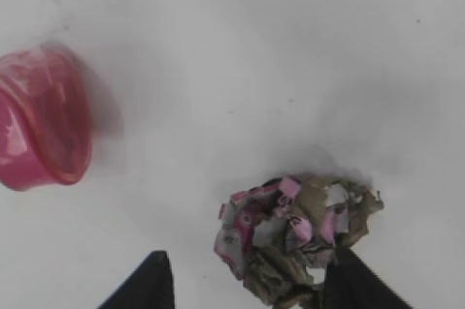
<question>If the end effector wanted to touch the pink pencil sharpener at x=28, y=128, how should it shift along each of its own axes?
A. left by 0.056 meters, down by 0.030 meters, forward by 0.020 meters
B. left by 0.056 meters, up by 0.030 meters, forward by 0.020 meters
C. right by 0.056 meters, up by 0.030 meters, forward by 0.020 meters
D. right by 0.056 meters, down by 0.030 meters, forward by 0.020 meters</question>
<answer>B. left by 0.056 meters, up by 0.030 meters, forward by 0.020 meters</answer>
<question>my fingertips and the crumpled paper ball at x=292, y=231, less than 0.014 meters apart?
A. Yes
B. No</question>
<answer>B. No</answer>
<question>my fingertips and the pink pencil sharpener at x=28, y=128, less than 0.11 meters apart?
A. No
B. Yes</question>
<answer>B. Yes</answer>
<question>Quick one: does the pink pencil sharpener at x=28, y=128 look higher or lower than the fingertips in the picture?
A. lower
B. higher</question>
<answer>B. higher</answer>
